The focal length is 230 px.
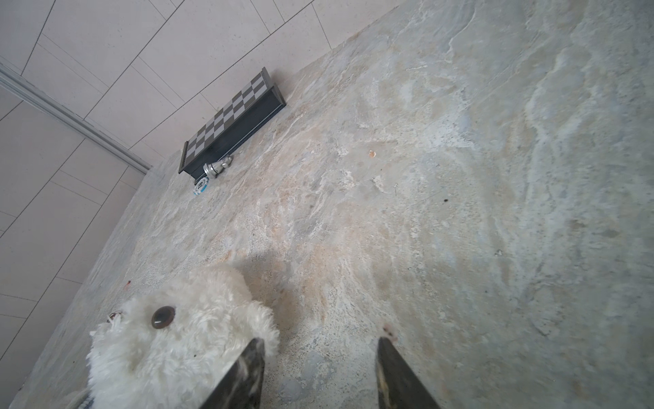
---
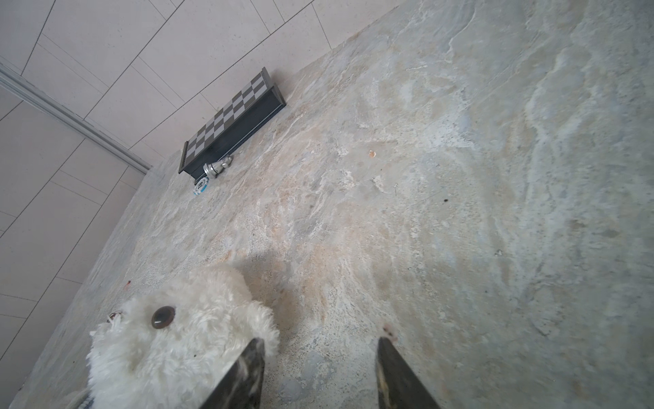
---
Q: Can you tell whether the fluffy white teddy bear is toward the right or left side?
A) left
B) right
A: A
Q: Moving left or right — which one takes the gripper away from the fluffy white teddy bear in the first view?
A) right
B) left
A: A
